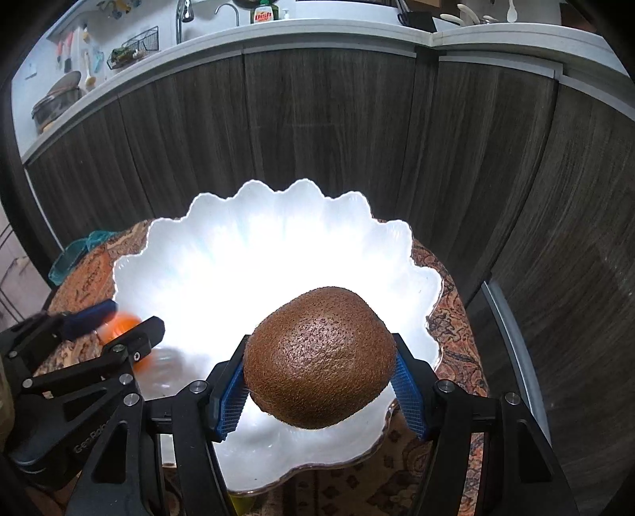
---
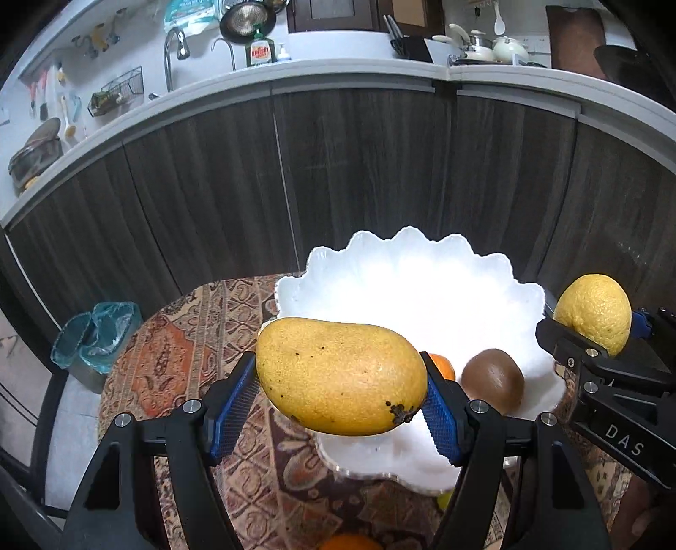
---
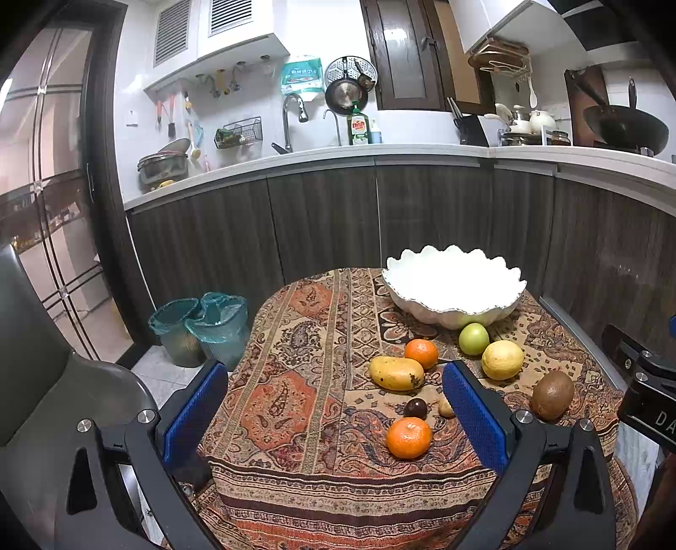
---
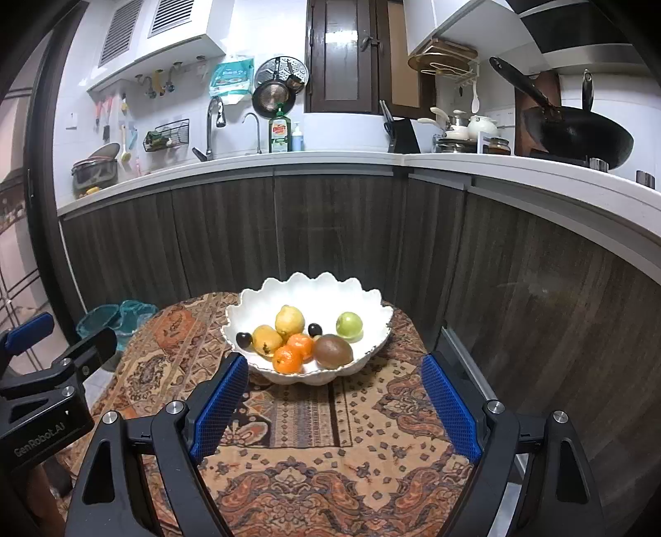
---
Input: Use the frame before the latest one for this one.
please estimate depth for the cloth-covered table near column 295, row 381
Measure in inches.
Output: ~13.5 inches.
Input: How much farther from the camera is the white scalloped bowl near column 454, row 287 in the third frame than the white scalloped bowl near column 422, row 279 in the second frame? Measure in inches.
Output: 8.6 inches.
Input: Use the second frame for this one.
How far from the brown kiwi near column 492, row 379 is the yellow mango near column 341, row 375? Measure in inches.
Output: ~6.1 inches.
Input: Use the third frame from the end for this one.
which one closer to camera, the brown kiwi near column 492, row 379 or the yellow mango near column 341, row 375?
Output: The yellow mango.
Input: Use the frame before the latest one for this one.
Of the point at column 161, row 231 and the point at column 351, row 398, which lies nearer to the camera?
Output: The point at column 351, row 398.
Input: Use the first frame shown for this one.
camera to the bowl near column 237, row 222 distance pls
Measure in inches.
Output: ~10.5 inches.
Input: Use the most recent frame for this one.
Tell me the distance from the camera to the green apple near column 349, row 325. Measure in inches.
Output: ~16.7 inches.
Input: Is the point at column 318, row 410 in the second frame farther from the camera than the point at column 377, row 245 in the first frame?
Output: No.
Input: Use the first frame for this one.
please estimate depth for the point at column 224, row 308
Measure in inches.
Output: ~8.9 inches.
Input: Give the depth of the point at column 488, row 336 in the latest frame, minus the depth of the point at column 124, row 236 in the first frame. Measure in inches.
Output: 3.5 inches.
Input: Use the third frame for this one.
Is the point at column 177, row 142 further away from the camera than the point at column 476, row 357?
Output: Yes.
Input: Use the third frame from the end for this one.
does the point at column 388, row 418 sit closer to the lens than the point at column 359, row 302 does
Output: Yes.
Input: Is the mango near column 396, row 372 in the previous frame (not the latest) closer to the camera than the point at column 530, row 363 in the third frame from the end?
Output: No.
